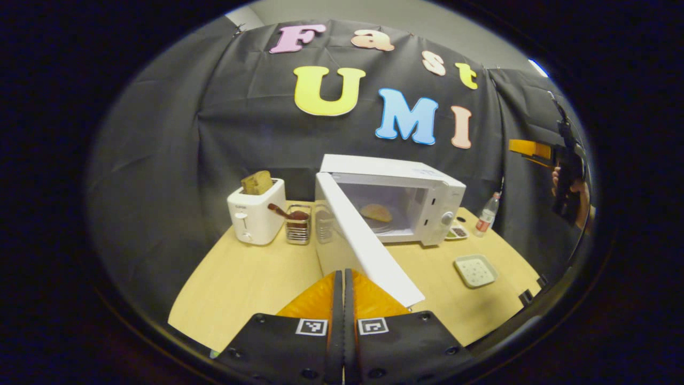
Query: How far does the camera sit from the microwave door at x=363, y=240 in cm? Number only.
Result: 17.5
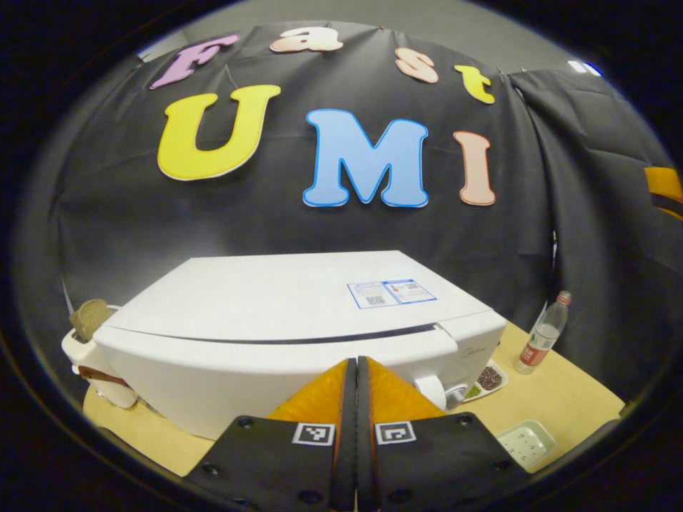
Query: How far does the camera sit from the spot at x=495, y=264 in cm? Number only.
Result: 72.8
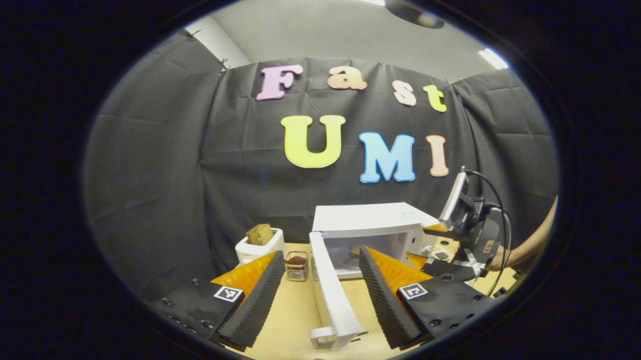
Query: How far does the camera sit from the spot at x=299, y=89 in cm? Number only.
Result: 83.3
